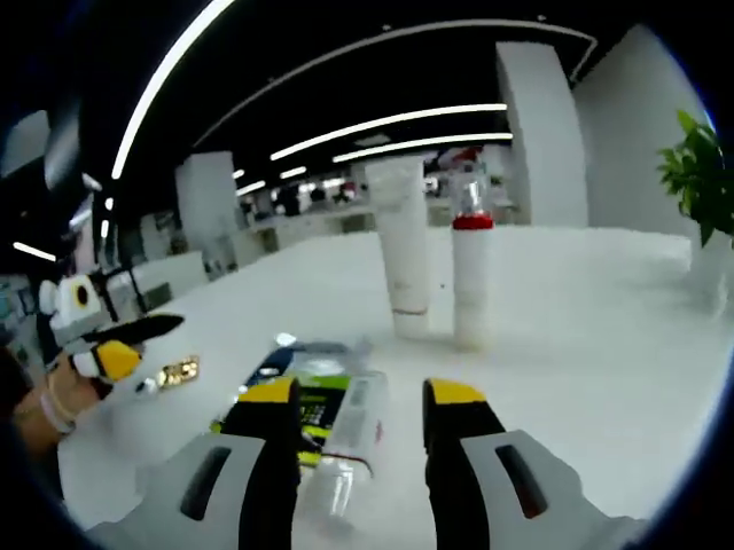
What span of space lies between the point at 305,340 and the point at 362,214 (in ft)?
7.985

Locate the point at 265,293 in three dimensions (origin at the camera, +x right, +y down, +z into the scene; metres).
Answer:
(-0.222, 0.043, 0.517)

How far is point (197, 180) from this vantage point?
3.393 metres

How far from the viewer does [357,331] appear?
31.9cm

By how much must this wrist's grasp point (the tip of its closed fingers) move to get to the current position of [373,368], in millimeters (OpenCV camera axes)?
(-2, 41, 111)

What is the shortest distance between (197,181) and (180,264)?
8.892 feet

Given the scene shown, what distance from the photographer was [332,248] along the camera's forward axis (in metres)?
0.936

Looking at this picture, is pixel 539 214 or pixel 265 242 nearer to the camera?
pixel 539 214

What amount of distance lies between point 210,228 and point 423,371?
4537 millimetres

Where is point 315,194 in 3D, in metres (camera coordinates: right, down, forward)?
(-0.899, -1.512, 4.330)

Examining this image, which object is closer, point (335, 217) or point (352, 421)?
point (352, 421)

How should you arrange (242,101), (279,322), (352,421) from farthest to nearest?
1. (242,101)
2. (279,322)
3. (352,421)

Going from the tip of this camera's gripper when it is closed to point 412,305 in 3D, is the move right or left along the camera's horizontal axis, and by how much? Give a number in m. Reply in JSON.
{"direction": "right", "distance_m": 0.038}

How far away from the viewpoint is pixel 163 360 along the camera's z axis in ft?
0.886

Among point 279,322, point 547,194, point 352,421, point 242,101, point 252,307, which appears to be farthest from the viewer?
point 242,101

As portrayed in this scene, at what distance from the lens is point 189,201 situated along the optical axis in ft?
11.472

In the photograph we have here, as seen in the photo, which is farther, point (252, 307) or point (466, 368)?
point (252, 307)

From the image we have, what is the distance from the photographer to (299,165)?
4.471 m

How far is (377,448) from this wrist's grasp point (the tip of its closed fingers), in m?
0.074

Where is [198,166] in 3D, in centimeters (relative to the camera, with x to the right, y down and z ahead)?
(-301.0, -197.7, 337.3)

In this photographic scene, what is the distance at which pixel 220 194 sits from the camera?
3.814m

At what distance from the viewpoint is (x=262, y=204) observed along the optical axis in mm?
4336

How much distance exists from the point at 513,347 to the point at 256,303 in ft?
1.504

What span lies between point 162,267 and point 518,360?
2.313 m

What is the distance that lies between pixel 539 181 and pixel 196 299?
283.1cm

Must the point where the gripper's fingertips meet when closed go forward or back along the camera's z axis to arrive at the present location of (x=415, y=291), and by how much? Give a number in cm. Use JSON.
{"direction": "forward", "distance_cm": 11.5}

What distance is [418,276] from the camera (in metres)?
0.239
